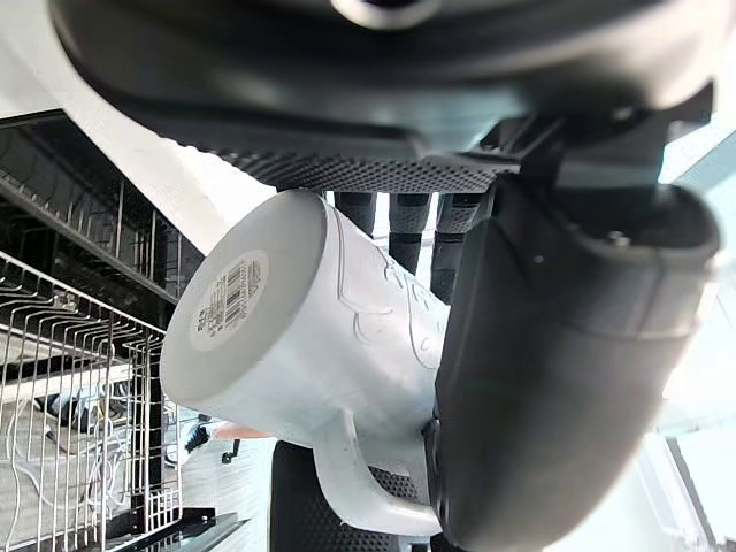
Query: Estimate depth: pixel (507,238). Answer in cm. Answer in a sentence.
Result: Relative to the camera, pixel (507,238) sits at a depth of 5.1 cm.
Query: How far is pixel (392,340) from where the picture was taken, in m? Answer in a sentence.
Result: In camera coordinates, pixel (392,340) has a depth of 0.084 m.
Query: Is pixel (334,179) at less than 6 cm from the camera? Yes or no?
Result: No.
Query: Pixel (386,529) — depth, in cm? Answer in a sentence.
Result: In camera coordinates, pixel (386,529) has a depth of 8.4 cm.
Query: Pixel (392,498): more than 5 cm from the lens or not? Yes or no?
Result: Yes.
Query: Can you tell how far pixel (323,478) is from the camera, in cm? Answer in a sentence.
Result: Pixel (323,478) sits 8.1 cm from the camera.
